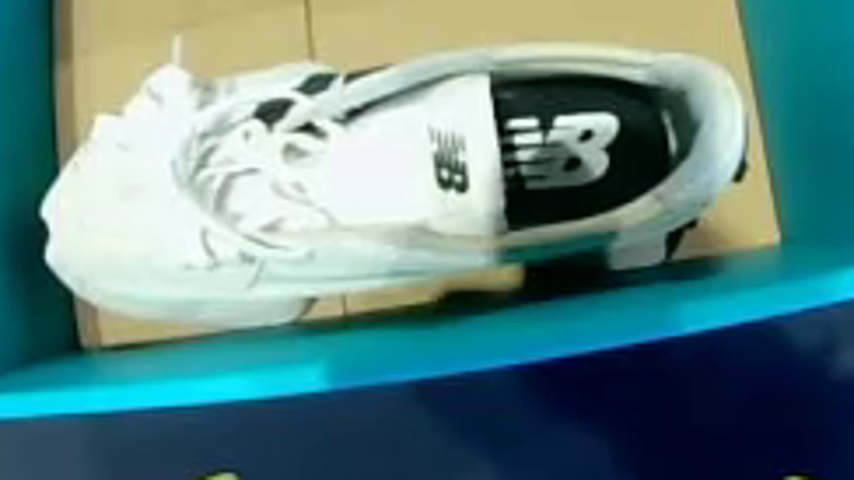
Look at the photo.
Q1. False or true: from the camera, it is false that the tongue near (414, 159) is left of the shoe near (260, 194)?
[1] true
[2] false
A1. 1

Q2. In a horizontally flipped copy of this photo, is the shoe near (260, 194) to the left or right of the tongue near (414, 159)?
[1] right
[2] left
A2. 1

